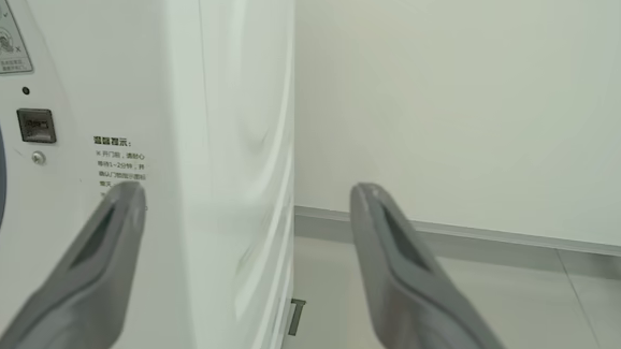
### The spot at (510, 194) and the spot at (501, 133): distance? In centimetres, please.
Roughly 10.8 centimeters.

### Which object lies further away from the lens, the spot at (18, 140) or the spot at (501, 133)?
The spot at (501, 133).

### Need depth of the spot at (510, 194) from the camera. In centimetres, please.
Roughly 88.3 centimeters.

